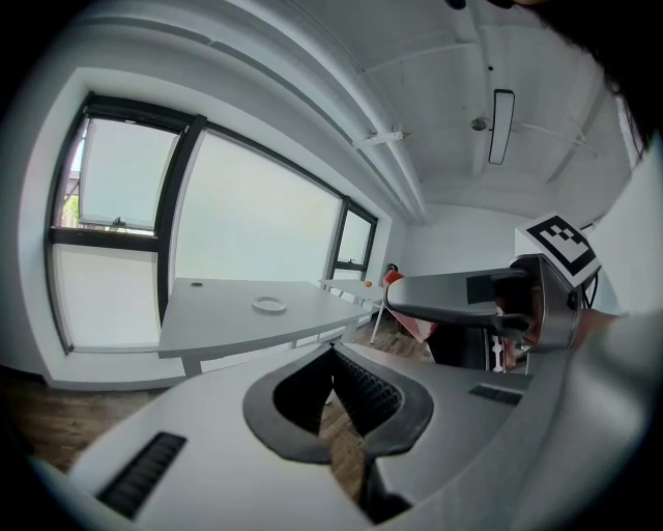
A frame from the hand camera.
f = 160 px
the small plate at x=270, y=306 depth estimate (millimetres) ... 631
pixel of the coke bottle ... Can't see any coke bottle
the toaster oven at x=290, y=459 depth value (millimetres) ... Not in the image
